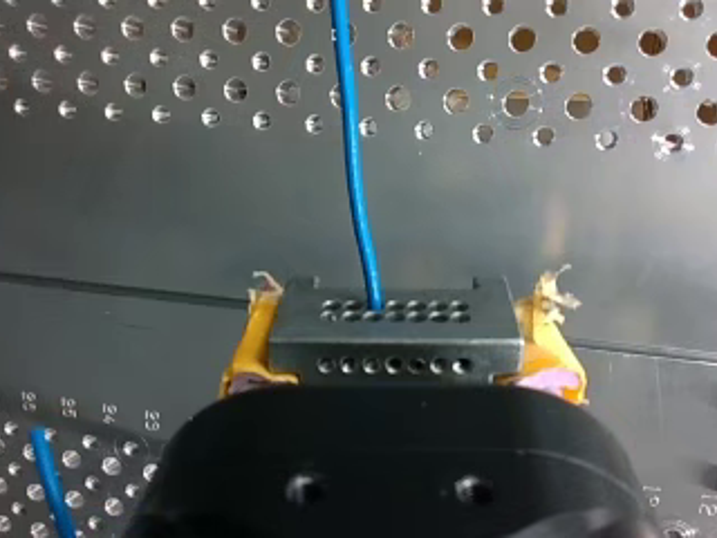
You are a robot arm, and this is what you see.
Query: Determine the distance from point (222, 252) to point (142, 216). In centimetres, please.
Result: 3.5
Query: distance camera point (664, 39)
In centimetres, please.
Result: 20.4
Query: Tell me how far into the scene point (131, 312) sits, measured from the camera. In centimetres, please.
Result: 27.8
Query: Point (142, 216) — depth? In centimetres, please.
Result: 26.7
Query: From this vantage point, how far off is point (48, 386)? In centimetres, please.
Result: 29.7
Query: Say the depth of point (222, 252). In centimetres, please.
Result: 26.1
